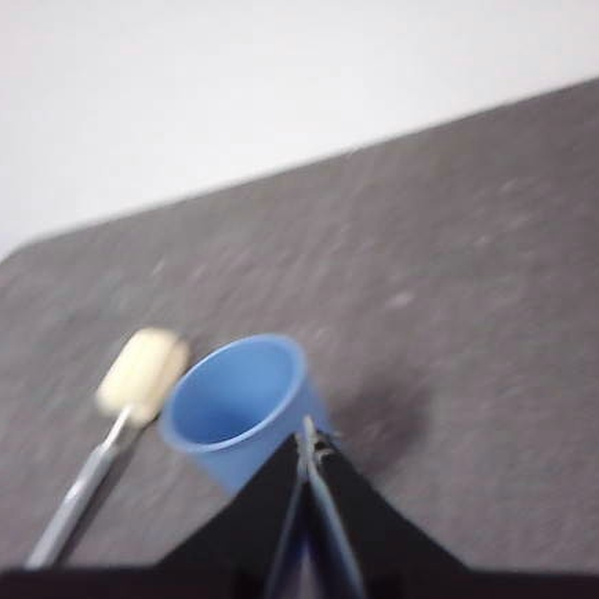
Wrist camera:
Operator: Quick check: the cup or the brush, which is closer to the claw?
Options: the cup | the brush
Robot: the cup
